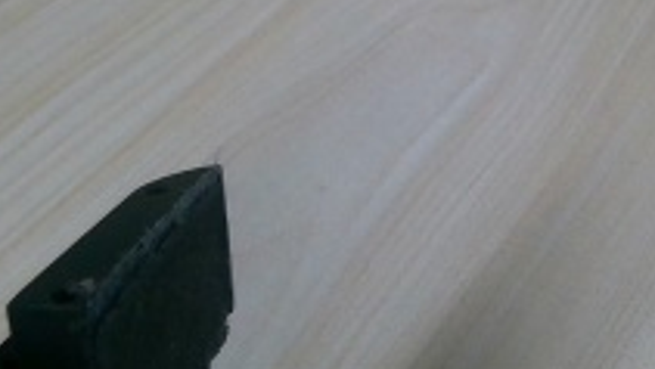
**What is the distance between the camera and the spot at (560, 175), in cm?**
Somewhere near 17.5 cm.

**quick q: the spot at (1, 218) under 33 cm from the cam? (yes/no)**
Yes.

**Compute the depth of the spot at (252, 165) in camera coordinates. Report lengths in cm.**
18.4 cm.

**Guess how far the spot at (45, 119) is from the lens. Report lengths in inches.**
Somewhere near 7.7 in.

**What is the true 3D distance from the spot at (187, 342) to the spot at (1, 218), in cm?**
Roughly 11.7 cm.

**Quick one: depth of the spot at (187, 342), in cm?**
8.6 cm from the camera.

